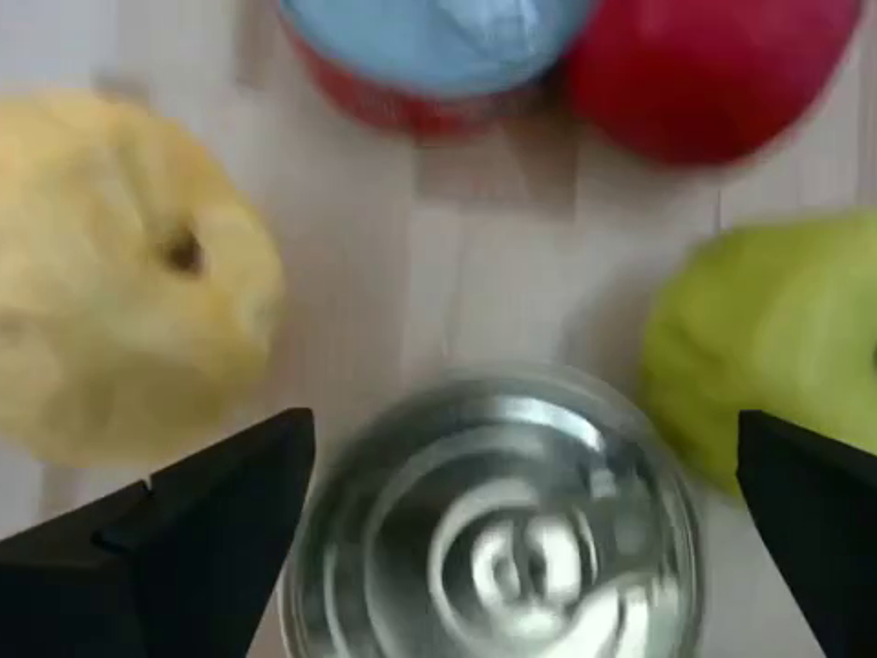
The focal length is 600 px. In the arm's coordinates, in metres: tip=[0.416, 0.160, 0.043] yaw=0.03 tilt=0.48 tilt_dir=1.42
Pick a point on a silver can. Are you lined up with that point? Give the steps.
Silver can: pixel (497, 530)
Spot straight below the gripper: (521, 430)
Error right in the image: about -0.005 m
Error up in the image: about -0.019 m
Image right, in the arm's axes = (cos(yaw), sin(yaw)) = (cos(0.03), sin(0.03)) = (1.000, 0.030)
Image up, in the arm's axes = (-sin(yaw), cos(yaw)) = (-0.030, 1.000)
Move = error right * image right + error up * image up = -0.005 * (1.000, 0.030) + (-0.019) * (-0.030, 1.000) = (-0.004, -0.019) m
New position = tip + move = (0.416, 0.160) + (-0.004, -0.019) = (0.412, 0.141) m
Distance to move = sqrt((-0.004)^2 + (-0.019)^2) = 0.019 m
Lined up (within 0.02 m)? 0.019 < 0.02, so yes
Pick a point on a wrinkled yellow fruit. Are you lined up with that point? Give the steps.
Wrinkled yellow fruit: pixel (68, 275)
Spot straight below the gripper: (521, 430)
Error right in the image: about -0.077 m
Error up in the image: about 0.026 m
Image right, in the arm's axes = (cos(yaw), sin(yaw)) = (cos(0.03), sin(0.03)) = (1.000, 0.030)
Image up, in the arm's axes = (-sin(yaw), cos(yaw)) = (-0.030, 1.000)
Move = error right * image right + error up * image up = -0.077 * (1.000, 0.030) + 0.026 * (-0.030, 1.000) = (-0.078, 0.024) m
New position = tip + move = (0.416, 0.160) + (-0.078, 0.024) = (0.338, 0.184) m
Distance to move = sqrt((-0.078)^2 + 0.024^2) = 0.082 m
Lined up (within 0.02 m)? 0.082 >= 0.02, so no
